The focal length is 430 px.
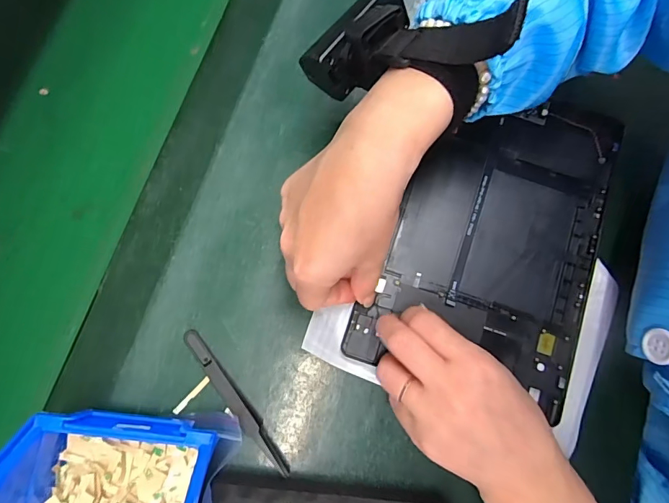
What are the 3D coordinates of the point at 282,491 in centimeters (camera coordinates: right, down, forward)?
(-3.2, 14.8, 26.3)

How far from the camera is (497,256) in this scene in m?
0.311

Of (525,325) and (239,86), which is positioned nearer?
(525,325)

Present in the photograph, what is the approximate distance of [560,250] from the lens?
314 millimetres

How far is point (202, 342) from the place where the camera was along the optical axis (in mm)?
295

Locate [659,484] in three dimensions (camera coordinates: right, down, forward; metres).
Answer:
(0.225, 0.162, 0.295)

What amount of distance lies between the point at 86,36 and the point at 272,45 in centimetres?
15.7

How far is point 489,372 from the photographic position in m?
0.232

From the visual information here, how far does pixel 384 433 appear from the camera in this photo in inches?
11.47

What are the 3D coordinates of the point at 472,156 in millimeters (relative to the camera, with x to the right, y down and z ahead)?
(105, -72, 323)

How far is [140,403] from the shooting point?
0.283 meters

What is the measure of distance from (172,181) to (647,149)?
1.616ft

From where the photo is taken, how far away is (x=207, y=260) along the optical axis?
1.007 feet

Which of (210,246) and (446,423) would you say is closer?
(446,423)

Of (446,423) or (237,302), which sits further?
(237,302)

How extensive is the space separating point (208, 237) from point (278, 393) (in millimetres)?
121

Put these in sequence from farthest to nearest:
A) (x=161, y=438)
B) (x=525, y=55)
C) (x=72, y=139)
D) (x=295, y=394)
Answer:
1. (x=72, y=139)
2. (x=295, y=394)
3. (x=161, y=438)
4. (x=525, y=55)

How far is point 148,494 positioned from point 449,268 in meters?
0.244

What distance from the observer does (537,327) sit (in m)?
0.303

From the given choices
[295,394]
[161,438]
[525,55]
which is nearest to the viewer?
[525,55]

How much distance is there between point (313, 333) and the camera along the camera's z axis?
0.290m

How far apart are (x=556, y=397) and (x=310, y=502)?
17.9 centimetres

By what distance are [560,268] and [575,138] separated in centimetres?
10.4
